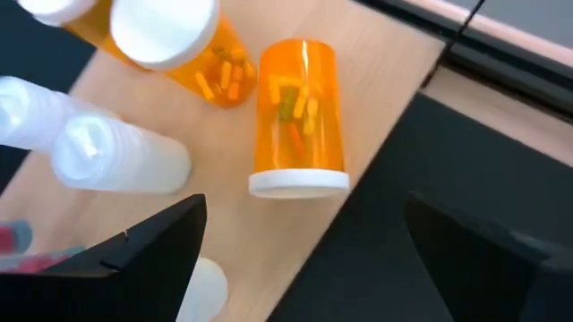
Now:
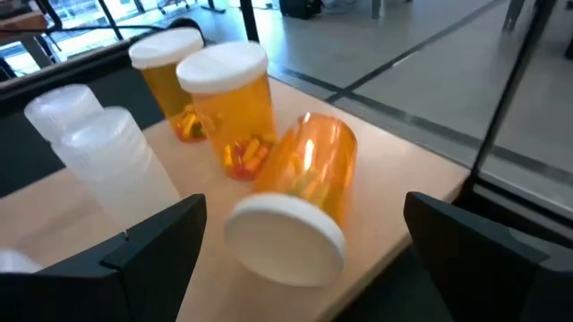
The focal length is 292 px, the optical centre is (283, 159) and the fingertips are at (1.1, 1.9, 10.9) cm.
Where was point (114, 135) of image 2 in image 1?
[110, 150]
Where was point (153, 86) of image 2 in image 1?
[78, 34]
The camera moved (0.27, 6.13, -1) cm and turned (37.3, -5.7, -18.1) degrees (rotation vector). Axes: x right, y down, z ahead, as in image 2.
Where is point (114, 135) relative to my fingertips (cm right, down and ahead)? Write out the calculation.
Same point in image 1: (110, 150)
Lens distortion: small
Without the rotation = (110, 150) rotated by (-37.3, 5.7, 18.1) degrees = (106, 296)
Shift in y = 296 - 135 = 161 px
Pixels from centre = 296 - 159 = 137 px
Depth = (focal length * move down - pixels from centre * move ahead) / shift = (292 * 6.13 - 137 * (-1)) / 161 = (1789.96 - (-137)) / 161 = 1926.96 / 161 = 12.0 cm
Right of the camera = (x - centre x) * depth / focal length = (114 - 283) * 12.0 / 292 = -6.9 cm
Down from the camera = (y - centre y) * depth / focal length = (135 - 159) * 12.0 / 292 = -1.0 cm
From the fingertips = (right, down, depth) - fingertips = (-6.9, -1.0, 12.0) - (1.1, 1.9, 10.9) = (-8.0, -2.9, 1.1) cm
Between the fingers? no
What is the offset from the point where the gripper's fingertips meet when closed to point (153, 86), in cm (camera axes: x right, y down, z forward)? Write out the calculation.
Same point in image 1: (78, 34)
Lens distortion: small
Without the rotation = (78, 34) rotated by (-37.3, 5.7, 18.1) degrees = (150, 186)
Shift in y = 186 - 86 = 100 px
Pixels from centre = 186 - 159 = 27 px
Depth = (focal length * move down - pixels from centre * move ahead) / shift = (292 * 6.13 - 27 * (-1)) / 100 = (1789.96 - (-27)) / 100 = 1816.96 / 100 = 18.2 cm
Right of the camera = (x - centre x) * depth / focal length = (153 - 283) * 18.2 / 292 = -8.1 cm
Down from the camera = (y - centre y) * depth / focal length = (86 - 159) * 18.2 / 292 = -4.5 cm
From the fingertips = (right, down, depth) - fingertips = (-8.1, -4.5, 18.2) - (1.1, 1.9, 10.9) = (-9.2, -6.4, 7.3) cm
Between the fingers? no
